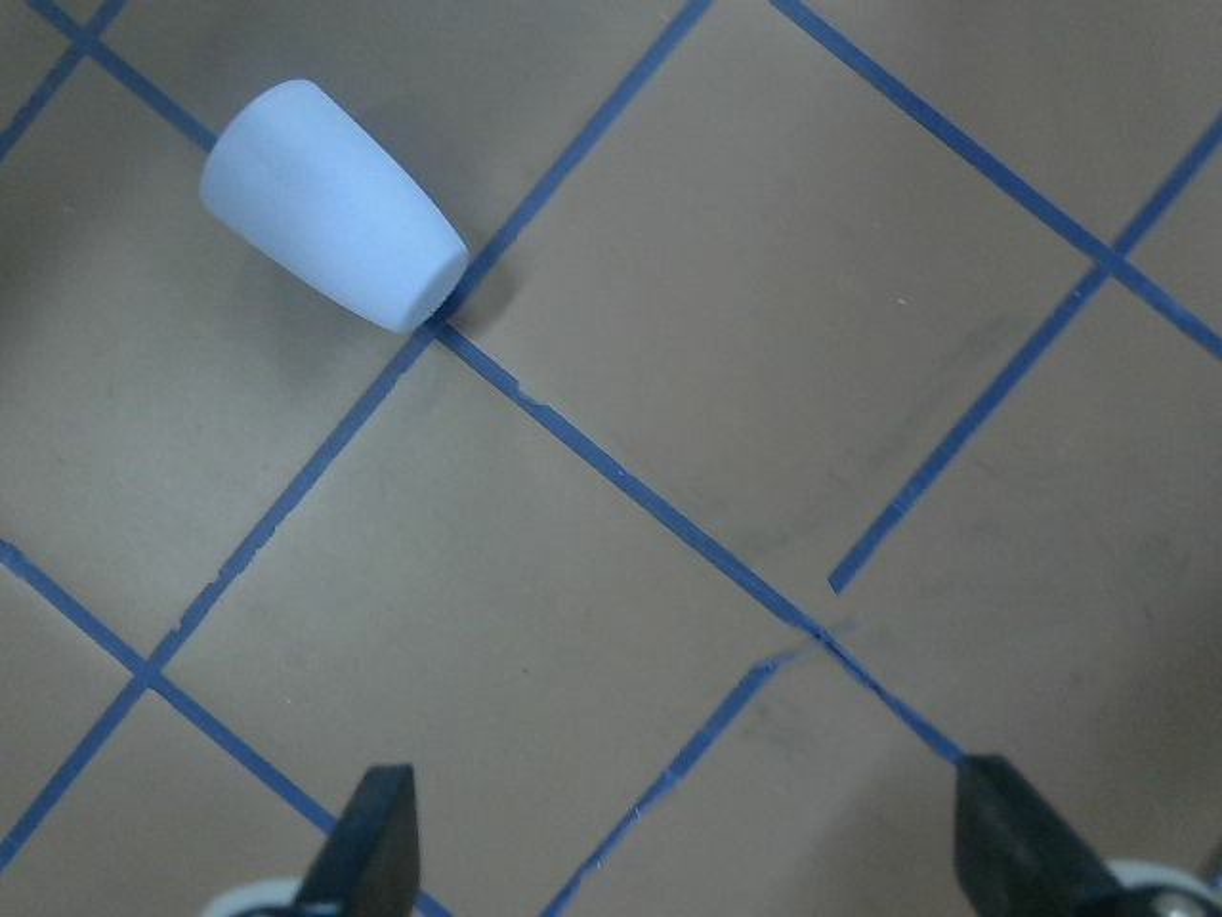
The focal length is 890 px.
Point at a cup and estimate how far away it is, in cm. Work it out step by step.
Location: (298, 180)
Edges: (286, 268), (386, 155)
Span in pixels = √((386 - 286)² + (268 - 155)²) = 151 px
Actual span ≈ 6.9 cm
Depth = focal length · actual span / span in pixels = 890 · 6.9 / 151 = 40.7 cm
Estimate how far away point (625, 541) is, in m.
0.455
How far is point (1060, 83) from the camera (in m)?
0.441
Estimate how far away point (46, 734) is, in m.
0.471
